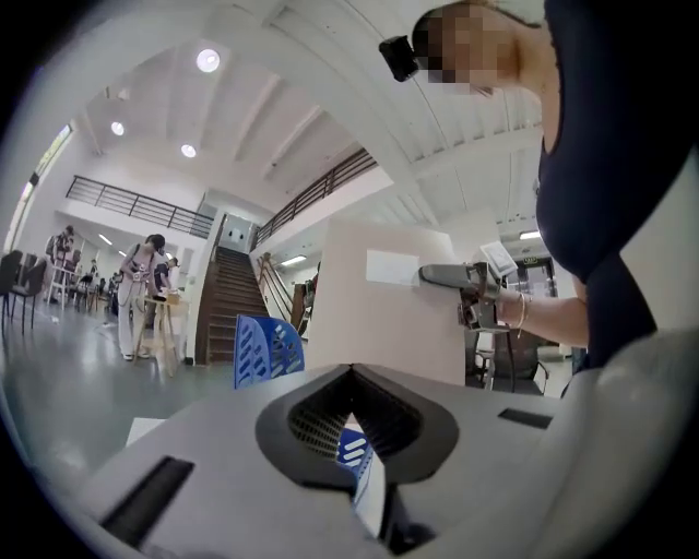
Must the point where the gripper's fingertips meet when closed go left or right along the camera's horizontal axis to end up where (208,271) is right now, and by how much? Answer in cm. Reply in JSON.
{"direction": "left", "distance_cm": 179.4}

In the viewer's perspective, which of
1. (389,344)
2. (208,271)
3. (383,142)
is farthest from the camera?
(208,271)

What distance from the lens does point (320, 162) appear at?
533.2cm

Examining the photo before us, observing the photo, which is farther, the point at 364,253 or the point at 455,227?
the point at 455,227

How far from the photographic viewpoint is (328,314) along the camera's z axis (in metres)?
0.225

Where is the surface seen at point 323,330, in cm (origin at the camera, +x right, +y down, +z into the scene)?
(-3.5, 6.7, 21.5)

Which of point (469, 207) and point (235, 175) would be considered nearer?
point (469, 207)

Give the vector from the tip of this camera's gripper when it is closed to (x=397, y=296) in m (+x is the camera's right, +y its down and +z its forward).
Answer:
(0.063, -0.029, 0.133)

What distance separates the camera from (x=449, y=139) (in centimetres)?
128.4

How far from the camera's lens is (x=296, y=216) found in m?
3.632

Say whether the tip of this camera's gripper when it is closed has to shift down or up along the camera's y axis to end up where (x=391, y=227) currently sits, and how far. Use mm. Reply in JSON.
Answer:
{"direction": "up", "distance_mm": 151}

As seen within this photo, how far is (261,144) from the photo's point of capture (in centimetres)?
449.9

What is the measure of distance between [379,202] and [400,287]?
88.12 inches

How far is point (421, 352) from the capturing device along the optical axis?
0.214m

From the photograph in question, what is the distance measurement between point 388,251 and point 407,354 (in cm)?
16.3

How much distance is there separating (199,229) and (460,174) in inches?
299.35

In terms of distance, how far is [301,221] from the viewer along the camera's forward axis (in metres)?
3.159

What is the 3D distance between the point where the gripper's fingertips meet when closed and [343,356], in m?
0.102

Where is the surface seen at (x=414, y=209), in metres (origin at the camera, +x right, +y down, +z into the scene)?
(1.100, -1.224, 2.580)

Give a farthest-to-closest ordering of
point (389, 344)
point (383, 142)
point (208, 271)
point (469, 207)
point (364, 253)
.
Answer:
point (469, 207)
point (208, 271)
point (383, 142)
point (364, 253)
point (389, 344)

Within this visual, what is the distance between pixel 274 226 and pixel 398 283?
5275mm

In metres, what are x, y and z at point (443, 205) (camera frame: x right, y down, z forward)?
(1.541, -1.230, 2.356)

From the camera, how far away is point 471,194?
1.978m

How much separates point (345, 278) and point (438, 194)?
2663 mm

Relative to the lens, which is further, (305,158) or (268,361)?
(305,158)

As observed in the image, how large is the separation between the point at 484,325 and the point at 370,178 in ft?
7.862

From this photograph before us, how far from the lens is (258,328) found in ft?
0.814
